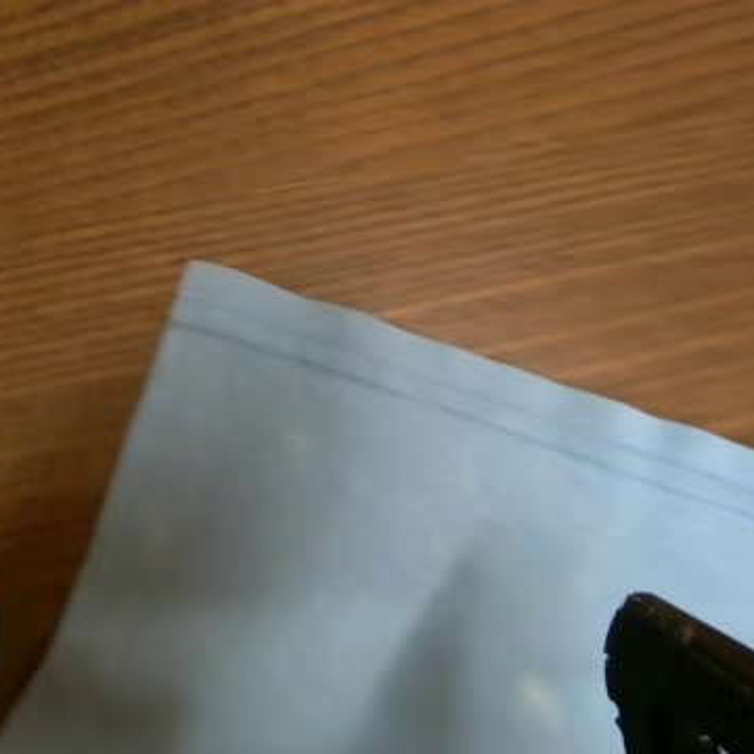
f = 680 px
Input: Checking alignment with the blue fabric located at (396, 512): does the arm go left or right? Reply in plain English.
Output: To line up with the blue fabric located at (396, 512), the gripper must shift right.
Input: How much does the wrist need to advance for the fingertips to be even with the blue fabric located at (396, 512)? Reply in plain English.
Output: The blue fabric located at (396, 512) lies ahead of the gripper tips, along the gripper axis, by 2.1in.
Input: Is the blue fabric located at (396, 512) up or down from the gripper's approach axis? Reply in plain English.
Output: To aim directly at the blue fabric located at (396, 512), the end effector must shift, in its own frame, down.
